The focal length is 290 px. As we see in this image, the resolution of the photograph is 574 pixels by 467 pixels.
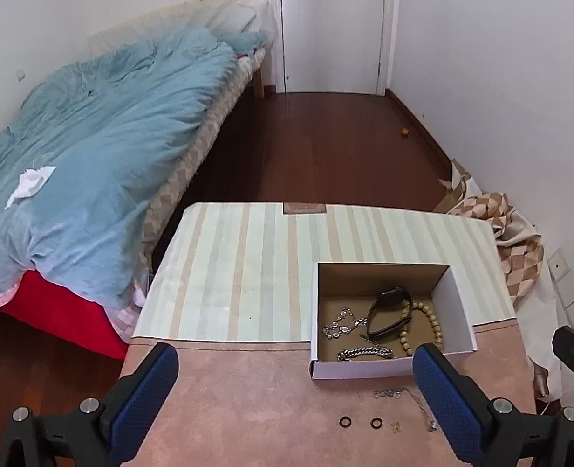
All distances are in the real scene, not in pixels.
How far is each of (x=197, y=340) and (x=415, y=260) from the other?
13.58 inches

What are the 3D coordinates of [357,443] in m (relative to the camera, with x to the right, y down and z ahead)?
(0.076, 0.226, 0.243)

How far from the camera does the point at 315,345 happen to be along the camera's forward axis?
0.260 meters

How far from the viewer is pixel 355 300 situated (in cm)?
37.2

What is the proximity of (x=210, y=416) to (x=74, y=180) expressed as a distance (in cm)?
41.0

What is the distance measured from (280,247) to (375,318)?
0.591ft

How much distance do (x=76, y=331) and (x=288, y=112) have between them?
1.887 m

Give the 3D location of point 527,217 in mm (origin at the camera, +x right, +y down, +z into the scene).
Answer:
(859, -85, 759)

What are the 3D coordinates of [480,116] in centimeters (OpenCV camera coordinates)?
(86.1, -55.5, 100.1)

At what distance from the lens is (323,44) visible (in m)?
1.943

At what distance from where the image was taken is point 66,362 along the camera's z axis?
71.0 centimetres

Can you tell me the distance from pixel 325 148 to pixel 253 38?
0.939 metres

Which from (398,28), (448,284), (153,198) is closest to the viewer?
(448,284)

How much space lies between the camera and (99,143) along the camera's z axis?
1.449 feet

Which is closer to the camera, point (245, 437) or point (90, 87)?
point (245, 437)

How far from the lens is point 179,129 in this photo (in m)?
0.600

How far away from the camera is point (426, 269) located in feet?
1.079

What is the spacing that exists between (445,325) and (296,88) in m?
2.386

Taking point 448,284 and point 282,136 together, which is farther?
point 282,136

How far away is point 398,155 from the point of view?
1505mm

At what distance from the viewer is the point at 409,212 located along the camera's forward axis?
49.7 centimetres

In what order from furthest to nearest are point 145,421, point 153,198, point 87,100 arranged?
point 87,100 → point 153,198 → point 145,421

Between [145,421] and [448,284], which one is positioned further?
[448,284]
